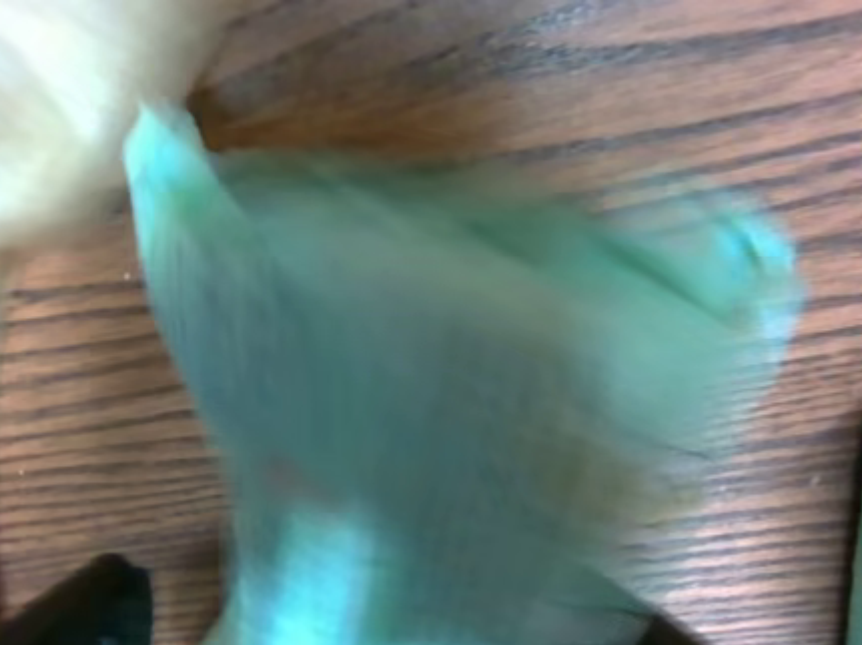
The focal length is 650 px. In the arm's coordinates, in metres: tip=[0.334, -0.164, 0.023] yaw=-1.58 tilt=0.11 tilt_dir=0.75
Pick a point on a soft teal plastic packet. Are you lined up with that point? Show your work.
Soft teal plastic packet: at (446, 401)
Where the gripper would land: (354, 493)
Gap right in the picture ~ 0.016 m
Gap up in the picture ~ 0.020 m
Picture right, in the arm's axes = (cos(yaw), sin(yaw)) = (cos(-1.58), sin(-1.58)) = (-0.009, -1.000)
Picture up, in the arm's axes = (-sin(yaw), cos(yaw)) = (1.000, -0.009)
Move = gap right * picture right + gap up * picture up = 0.016 * (-0.009, -1.000) + 0.020 * (1.000, -0.009) = (0.020, -0.016) m
Goal = tip + move = (0.334, -0.164) + (0.020, -0.016) = (0.354, -0.180) m
Length of the move = sqrt(0.020**2 + (-0.016)**2) = 0.026 m
Lined up (within 0.02 m)? 0.026 >= 0.02, so no
